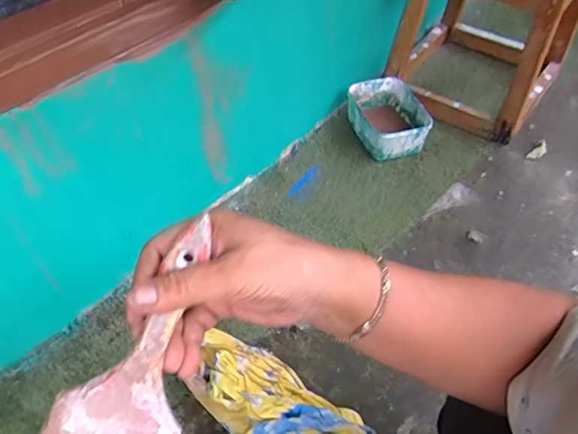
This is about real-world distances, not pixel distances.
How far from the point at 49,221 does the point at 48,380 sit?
0.262 m

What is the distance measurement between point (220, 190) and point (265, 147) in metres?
0.164

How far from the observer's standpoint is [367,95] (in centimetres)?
121.0

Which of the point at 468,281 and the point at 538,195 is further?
the point at 538,195

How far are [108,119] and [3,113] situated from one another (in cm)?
14.6

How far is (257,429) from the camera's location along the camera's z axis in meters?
0.660

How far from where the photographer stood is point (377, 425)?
72.4 cm

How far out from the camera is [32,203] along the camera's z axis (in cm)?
64.8

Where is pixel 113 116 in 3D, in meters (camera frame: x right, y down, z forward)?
(-0.257, -0.147, 0.693)

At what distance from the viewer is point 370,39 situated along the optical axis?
1216 millimetres

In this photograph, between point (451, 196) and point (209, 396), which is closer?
point (209, 396)

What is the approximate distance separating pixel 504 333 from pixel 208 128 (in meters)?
0.668

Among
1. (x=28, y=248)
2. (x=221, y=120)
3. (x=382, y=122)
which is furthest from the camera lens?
(x=382, y=122)

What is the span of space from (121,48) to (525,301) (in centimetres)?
58.0

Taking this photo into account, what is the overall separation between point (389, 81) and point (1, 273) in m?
0.945

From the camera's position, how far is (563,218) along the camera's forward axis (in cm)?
99.2

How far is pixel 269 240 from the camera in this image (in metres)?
0.282

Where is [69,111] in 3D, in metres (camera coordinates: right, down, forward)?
(-0.294, -0.141, 0.633)

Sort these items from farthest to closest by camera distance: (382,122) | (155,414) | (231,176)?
(382,122) → (231,176) → (155,414)

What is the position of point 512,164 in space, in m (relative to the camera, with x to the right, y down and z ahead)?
(0.533, -0.126, 1.127)

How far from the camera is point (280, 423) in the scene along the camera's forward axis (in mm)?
660

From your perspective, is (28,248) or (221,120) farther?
(221,120)

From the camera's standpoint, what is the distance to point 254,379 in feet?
2.439
